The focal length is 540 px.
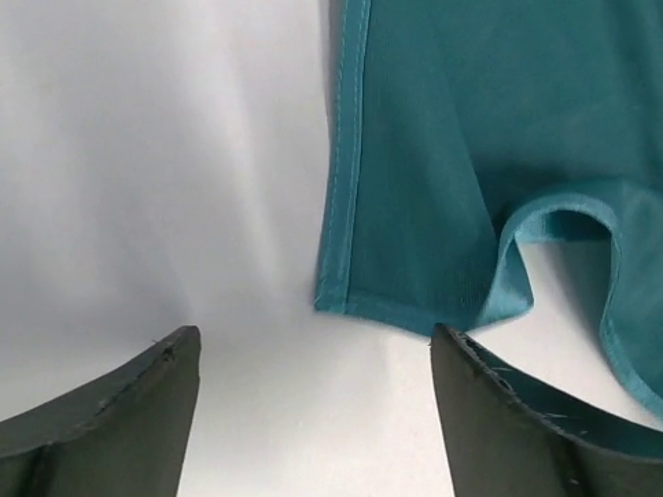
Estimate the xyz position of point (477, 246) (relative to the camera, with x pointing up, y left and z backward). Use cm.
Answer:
(0.1, -4.7, -17.7)

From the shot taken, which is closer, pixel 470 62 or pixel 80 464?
pixel 80 464

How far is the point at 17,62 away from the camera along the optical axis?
0.127 metres

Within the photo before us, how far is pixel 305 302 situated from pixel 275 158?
0.143 feet

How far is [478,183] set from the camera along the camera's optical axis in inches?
6.95

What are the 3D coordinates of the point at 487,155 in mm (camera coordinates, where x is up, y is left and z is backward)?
(30, -51, -176)

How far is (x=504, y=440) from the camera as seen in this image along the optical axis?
9.3cm

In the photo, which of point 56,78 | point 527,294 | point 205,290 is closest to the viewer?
point 56,78

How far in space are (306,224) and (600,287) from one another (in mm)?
124

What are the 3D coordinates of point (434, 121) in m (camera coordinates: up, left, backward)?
(0.039, -0.031, -0.167)

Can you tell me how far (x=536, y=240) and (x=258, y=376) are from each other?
108mm

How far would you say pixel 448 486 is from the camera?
194mm

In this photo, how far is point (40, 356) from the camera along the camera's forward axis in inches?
5.38

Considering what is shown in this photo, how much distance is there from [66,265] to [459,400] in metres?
0.103

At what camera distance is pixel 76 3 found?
0.130 m

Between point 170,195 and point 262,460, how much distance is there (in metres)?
0.086

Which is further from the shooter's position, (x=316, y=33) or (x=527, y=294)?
(x=527, y=294)

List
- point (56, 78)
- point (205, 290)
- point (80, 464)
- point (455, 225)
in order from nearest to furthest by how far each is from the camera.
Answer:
1. point (80, 464)
2. point (56, 78)
3. point (205, 290)
4. point (455, 225)

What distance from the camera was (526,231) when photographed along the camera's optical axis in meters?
0.190

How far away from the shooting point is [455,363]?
0.125 metres

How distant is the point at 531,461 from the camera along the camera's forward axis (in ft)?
0.264

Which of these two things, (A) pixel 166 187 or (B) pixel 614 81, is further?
(B) pixel 614 81

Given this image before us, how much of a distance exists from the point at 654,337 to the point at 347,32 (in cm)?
17.6
